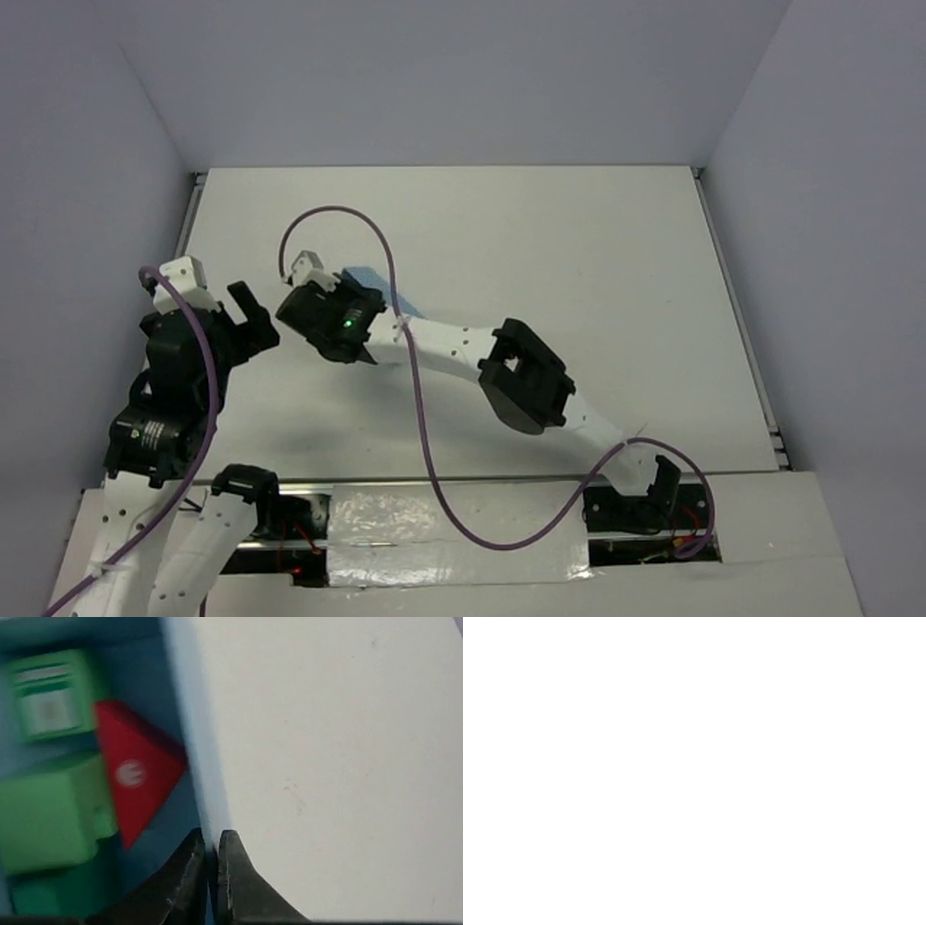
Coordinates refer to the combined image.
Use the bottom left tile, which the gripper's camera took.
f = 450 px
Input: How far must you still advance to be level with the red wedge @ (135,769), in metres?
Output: Still 0.030 metres.
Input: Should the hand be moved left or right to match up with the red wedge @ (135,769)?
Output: I'd say left.
